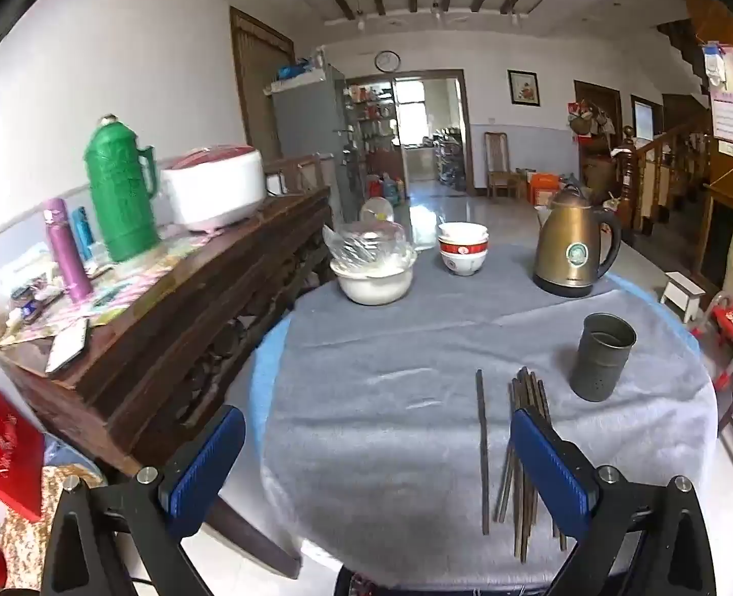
Pixel (x=467, y=103) has a depth from the camera of three hundred seventy-seven centimetres.
Pixel (x=494, y=438) has a depth from the camera of thirty-three centimetres.
Pixel (x=293, y=326) has a depth from the camera of sixty-two centimetres.
Pixel (x=483, y=208) has a depth from the camera of three hundred seventy-eight centimetres.
Pixel (x=365, y=89) has a depth from the camera of three hundred ninety centimetres.
Pixel (x=466, y=489) has a depth from the camera of twenty-eight centimetres.
